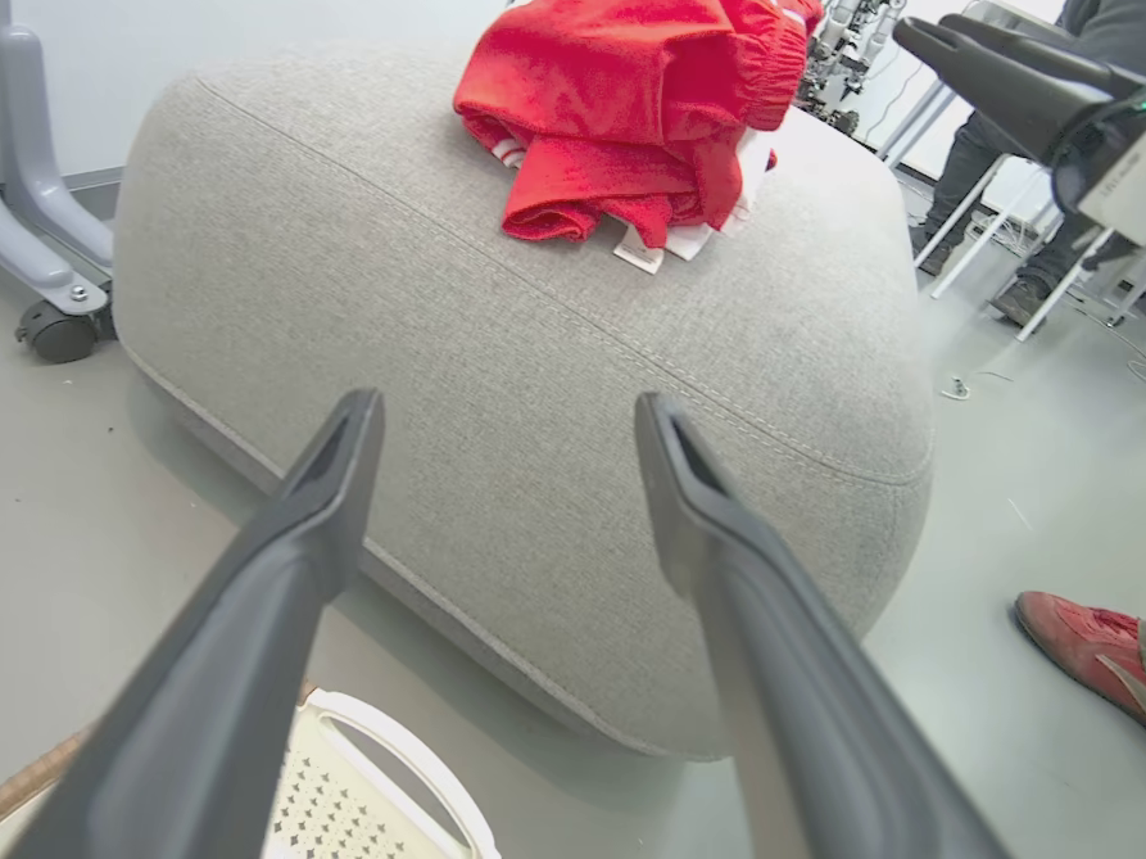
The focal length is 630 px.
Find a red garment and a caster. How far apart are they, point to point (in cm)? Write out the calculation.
Red garment: pixel (624, 73), depth ≈ 29.2 cm
Caster: pixel (59, 334), depth ≈ 57.4 cm
Difference in the image plane ≈ 47.4 cm
Depth difference = 57.4 − 29.2 = 28.2 cm
Straight-line distance = √(difference in the image plane² + depth difference²) = √(47.4² + 28.2²) = 55.2 cm
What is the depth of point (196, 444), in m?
0.577
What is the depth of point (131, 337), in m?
0.468
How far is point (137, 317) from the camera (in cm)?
45.5
